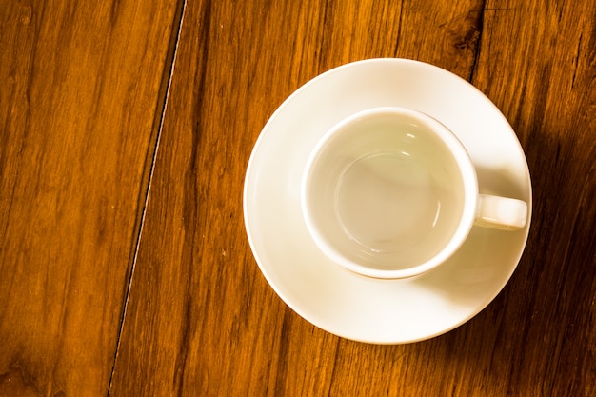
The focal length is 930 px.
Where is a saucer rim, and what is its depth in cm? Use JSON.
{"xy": [251, 181], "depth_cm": 48.6}
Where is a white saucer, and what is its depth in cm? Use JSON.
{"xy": [347, 287], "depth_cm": 48.3}
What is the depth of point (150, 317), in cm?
54.3
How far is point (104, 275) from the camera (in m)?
0.549
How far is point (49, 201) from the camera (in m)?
0.557
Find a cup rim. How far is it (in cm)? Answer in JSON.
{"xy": [467, 195], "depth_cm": 44.6}
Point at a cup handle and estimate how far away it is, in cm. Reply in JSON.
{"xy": [501, 212], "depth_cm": 43.6}
